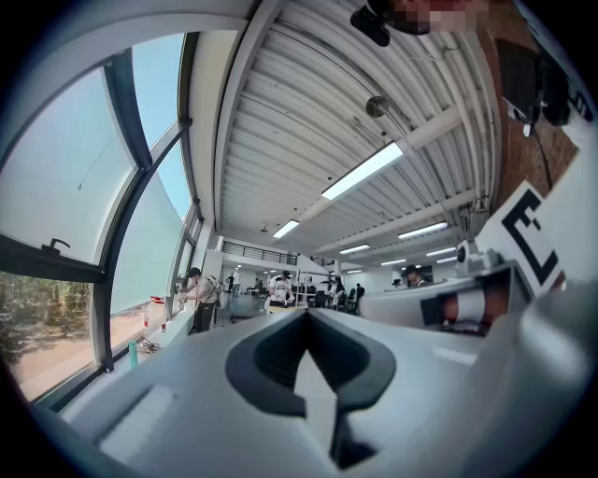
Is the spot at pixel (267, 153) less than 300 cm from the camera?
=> Yes
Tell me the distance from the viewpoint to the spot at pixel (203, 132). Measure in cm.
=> Roughly 107.5 cm
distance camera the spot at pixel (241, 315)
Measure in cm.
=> Roughly 370.6 cm
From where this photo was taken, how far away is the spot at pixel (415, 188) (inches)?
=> Roughly 79.4 in
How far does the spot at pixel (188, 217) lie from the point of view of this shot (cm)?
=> Roughly 207.1 cm
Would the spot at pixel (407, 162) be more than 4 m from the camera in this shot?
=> No
